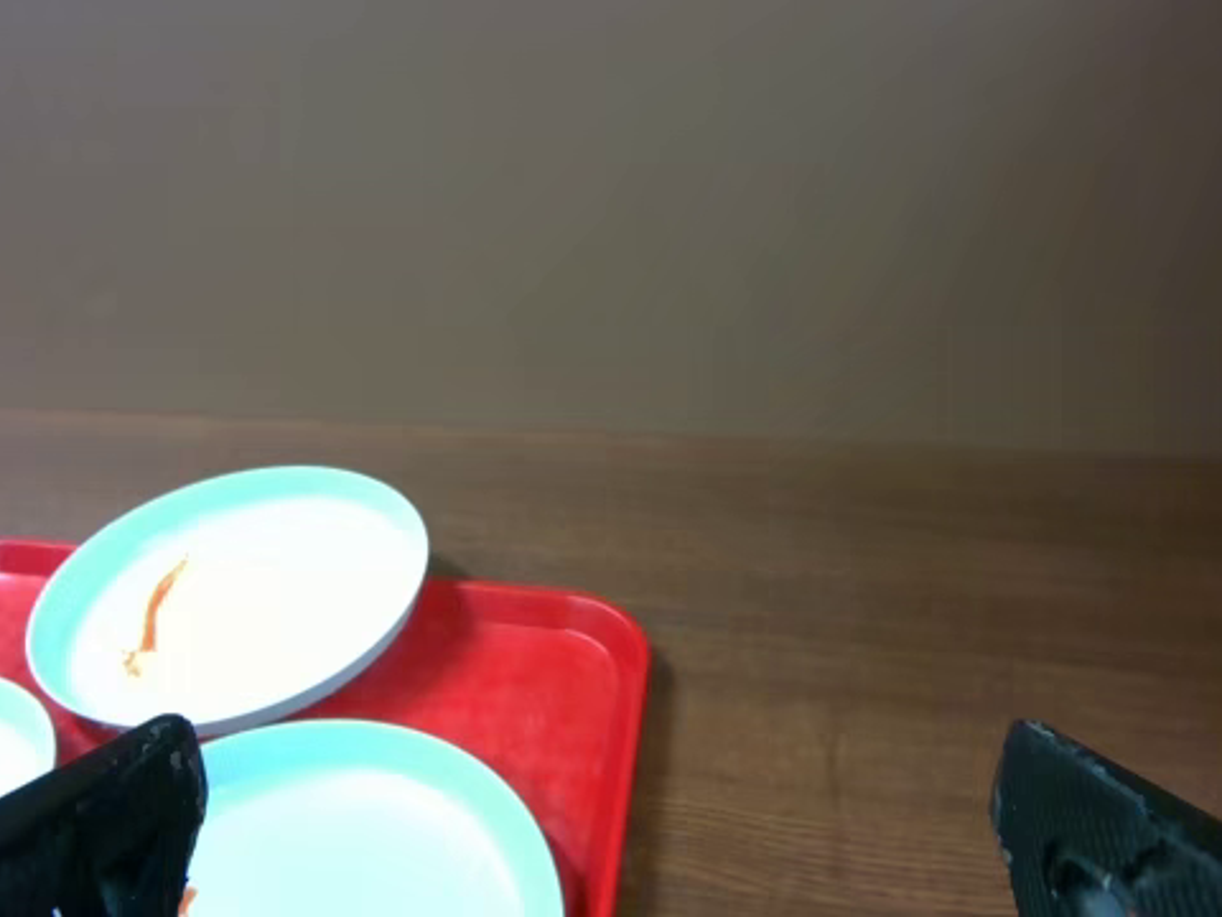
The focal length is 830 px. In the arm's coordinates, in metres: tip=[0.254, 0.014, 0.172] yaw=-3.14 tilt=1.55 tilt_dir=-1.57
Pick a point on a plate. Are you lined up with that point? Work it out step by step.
Plate: at (365, 826)
Spot straight below the gripper: below the image
Offset right in the image ≈ -0.084 m
Offset up in the image ≈ 0.140 m
Image right, in the arm's axes = (cos(yaw), sin(yaw)) = (cos(-3.14), sin(-3.14)) = (-1.000, -0.002)
Image up, in the arm's axes = (-sin(yaw), cos(yaw)) = (0.002, -1.000)
Move = offset right × image right + offset up × image up = -0.084 × (-1.000, -0.002) + 0.140 × (0.002, -1.000) = (0.084, -0.140) m
Goal = tip + move = (0.254, 0.014) + (0.084, -0.140) = (0.338, -0.126) m
Length of the move = √(0.084² + (-0.140)²) = 0.163 m
Lined up (within 0.02 m)? 0.163 ≥ 0.02, so no
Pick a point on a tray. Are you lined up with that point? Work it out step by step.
Tray: at (512, 666)
Spot straight below the gripper: below the image
Offset right in the image ≈ -0.040 m
Offset up in the image ≈ 0.232 m
Image right, in the arm's axes = (cos(yaw), sin(yaw)) = (cos(-3.14), sin(-3.14)) = (-1.000, -0.002)
Image up, in the arm's axes = (-sin(yaw), cos(yaw)) = (0.002, -1.000)
Move = offset right × image right + offset up × image up = -0.040 × (-1.000, -0.002) + 0.232 × (0.002, -1.000) = (0.040, -0.232) m
Goal = tip + move = (0.254, 0.014) + (0.040, -0.232) = (0.294, -0.218) m
Length of the move = √(0.040² + (-0.232)²) = 0.235 m
Lined up (within 0.02 m)? 0.235 ≥ 0.02, so no
